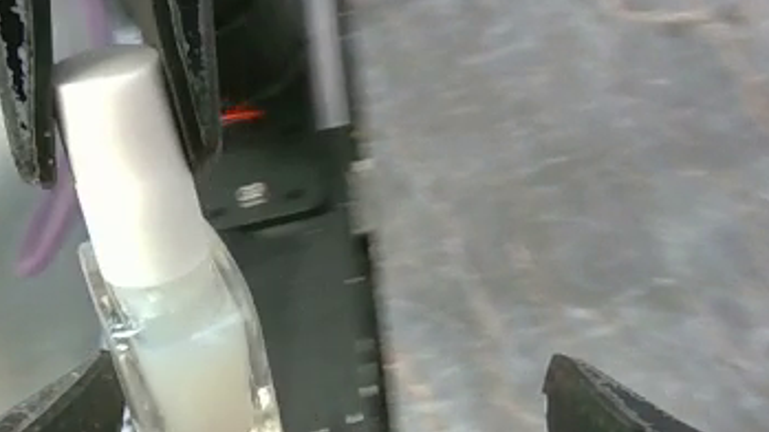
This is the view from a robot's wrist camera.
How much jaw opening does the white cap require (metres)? 0.014 metres
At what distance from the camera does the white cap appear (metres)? 0.111 metres
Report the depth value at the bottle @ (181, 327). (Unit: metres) 0.118 metres
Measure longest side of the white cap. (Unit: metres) 0.031 metres
